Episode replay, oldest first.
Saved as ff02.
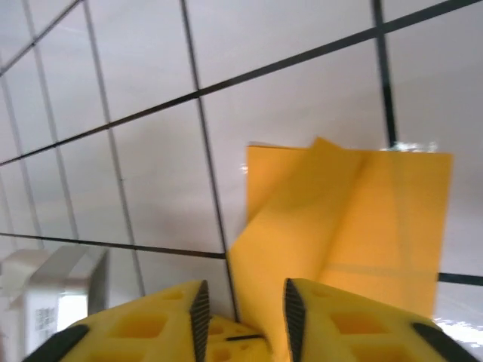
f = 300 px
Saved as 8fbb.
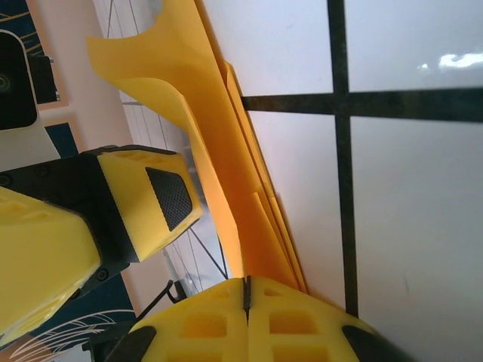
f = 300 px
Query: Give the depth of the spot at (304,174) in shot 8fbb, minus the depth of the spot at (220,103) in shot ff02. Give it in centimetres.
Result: -9.9cm
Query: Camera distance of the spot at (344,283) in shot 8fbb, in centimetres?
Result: roughly 6.6cm
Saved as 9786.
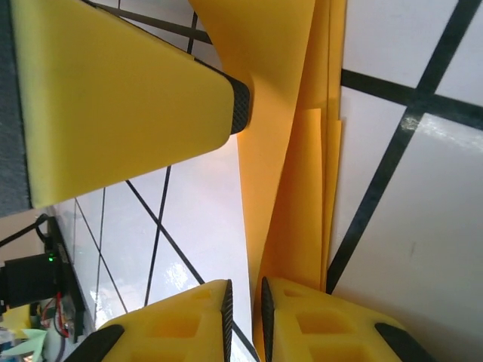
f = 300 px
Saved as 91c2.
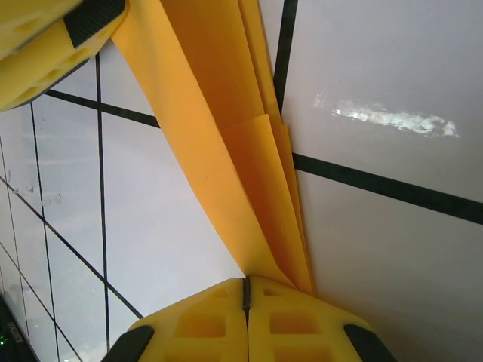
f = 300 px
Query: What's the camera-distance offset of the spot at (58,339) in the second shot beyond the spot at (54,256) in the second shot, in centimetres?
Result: roughly 54.8cm
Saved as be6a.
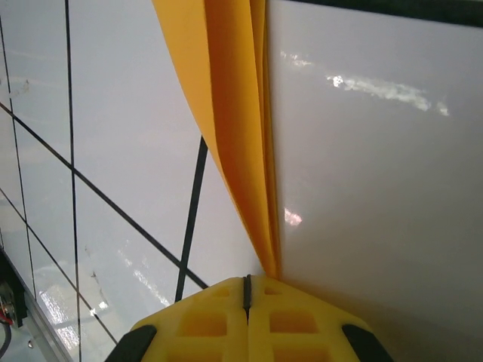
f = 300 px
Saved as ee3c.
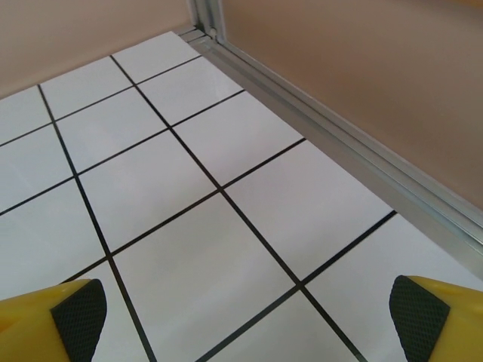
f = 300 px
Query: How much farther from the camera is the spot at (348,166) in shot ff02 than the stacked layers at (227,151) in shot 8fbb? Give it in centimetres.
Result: 3.3cm
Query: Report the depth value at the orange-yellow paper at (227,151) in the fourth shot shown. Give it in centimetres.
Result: roughly 8.2cm
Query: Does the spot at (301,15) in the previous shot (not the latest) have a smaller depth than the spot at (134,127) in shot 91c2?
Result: yep
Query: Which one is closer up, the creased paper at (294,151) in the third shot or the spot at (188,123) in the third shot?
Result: the spot at (188,123) in the third shot
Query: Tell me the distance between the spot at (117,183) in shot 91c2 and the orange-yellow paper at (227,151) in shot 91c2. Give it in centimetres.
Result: roughly 8.3cm
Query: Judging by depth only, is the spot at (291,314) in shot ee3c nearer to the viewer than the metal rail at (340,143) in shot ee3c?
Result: yep
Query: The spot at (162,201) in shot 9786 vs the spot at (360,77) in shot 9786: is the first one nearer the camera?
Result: nope
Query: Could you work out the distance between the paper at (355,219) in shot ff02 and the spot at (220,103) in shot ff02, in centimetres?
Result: roughly 9.4cm
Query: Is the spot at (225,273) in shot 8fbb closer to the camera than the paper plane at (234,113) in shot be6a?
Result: nope
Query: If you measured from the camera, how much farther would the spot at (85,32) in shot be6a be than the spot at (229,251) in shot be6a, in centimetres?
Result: roughly 2.8cm
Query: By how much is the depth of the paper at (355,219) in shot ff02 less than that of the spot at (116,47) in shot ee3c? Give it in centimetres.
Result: 29.8cm
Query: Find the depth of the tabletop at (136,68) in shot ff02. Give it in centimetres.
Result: roughly 20.5cm
